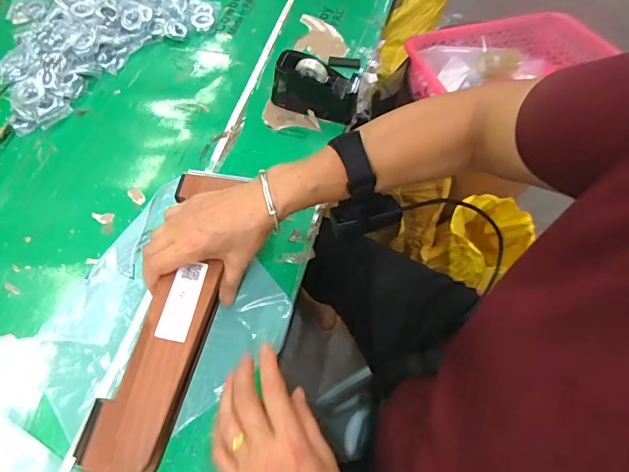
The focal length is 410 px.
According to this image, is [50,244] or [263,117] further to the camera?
[263,117]

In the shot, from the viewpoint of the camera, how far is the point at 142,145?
1.703 feet

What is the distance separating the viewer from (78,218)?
0.473 metres

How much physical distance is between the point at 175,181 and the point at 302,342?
0.645 m

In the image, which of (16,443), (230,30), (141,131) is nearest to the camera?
(16,443)

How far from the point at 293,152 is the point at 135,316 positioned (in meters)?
0.280

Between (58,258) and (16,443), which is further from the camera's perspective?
(58,258)

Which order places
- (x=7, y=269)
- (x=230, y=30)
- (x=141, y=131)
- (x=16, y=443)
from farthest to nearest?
(x=230, y=30)
(x=141, y=131)
(x=7, y=269)
(x=16, y=443)

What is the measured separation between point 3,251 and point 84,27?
33.3cm

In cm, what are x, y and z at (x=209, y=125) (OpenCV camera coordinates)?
(-14.5, -15.1, 54.6)

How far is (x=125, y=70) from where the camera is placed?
570 mm

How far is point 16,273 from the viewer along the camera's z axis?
43.7 centimetres

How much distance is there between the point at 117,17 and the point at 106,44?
0.045 m

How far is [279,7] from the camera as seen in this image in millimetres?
641

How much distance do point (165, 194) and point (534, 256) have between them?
39.6 cm

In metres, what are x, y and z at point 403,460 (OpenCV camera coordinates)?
(0.075, 0.192, 0.357)

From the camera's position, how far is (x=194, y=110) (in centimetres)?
55.0

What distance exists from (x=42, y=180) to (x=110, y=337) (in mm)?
230

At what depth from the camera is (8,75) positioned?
0.531 m

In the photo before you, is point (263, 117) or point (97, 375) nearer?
point (97, 375)

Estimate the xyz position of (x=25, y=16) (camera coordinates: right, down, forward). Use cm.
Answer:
(-44.5, -33.6, 59.0)

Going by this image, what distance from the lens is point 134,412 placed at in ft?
1.107

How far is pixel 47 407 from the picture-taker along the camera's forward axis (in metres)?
0.382
